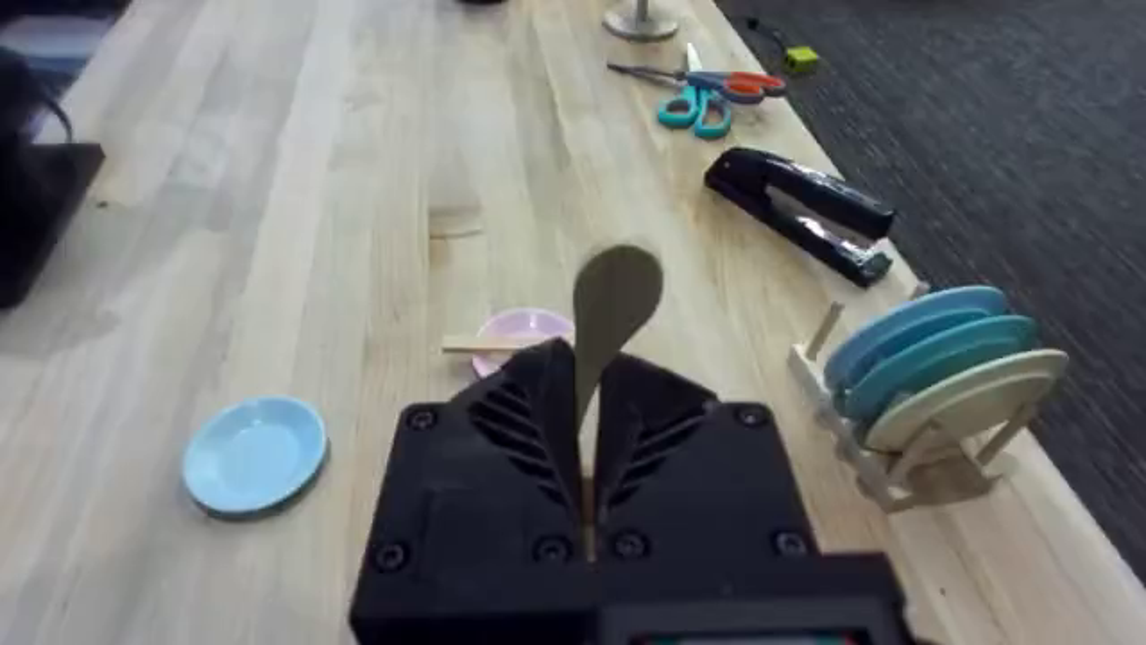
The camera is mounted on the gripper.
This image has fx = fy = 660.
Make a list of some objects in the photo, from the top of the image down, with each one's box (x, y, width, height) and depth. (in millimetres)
- yellow-green cube: [784, 47, 34, 28], 2650 mm
- orange scissors: [607, 63, 179, 41], 705 mm
- black stapler: [706, 147, 189, 141], 592 mm
- blue plate: [824, 285, 182, 106], 379 mm
- pink plate: [473, 308, 102, 70], 480 mm
- blue plate: [834, 308, 158, 84], 363 mm
- blue plate: [836, 315, 199, 113], 350 mm
- wooden stick: [440, 333, 133, 20], 450 mm
- light blue plate: [183, 398, 145, 116], 394 mm
- wooden stick: [976, 401, 61, 65], 376 mm
- wooden stick: [886, 421, 56, 65], 372 mm

